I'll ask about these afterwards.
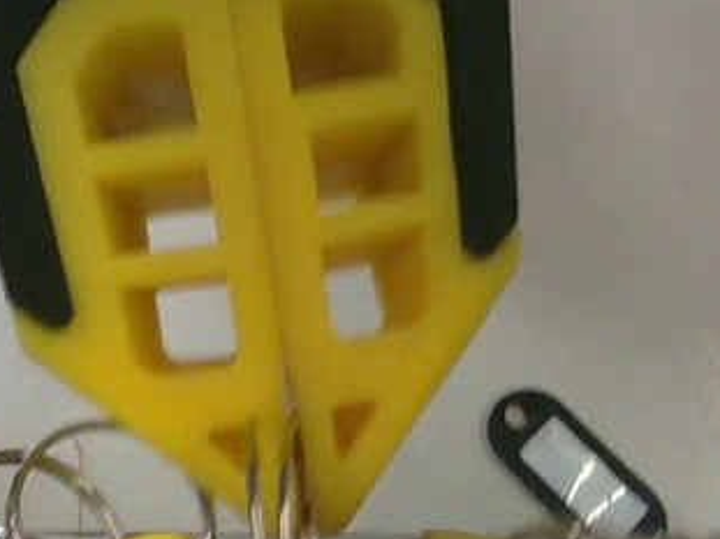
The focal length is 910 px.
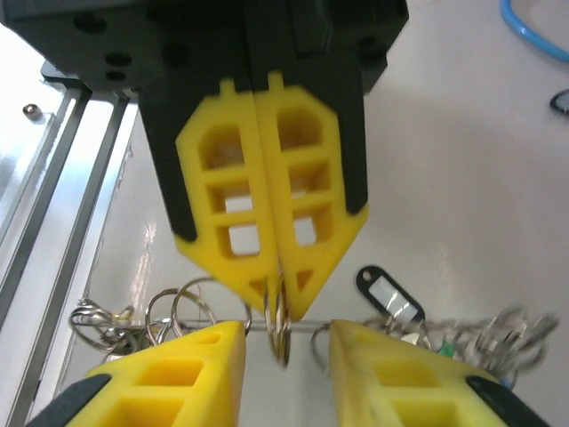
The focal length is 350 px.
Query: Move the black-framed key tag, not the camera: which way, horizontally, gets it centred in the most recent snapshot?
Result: left
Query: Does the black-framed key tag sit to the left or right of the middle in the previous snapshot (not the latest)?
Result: right
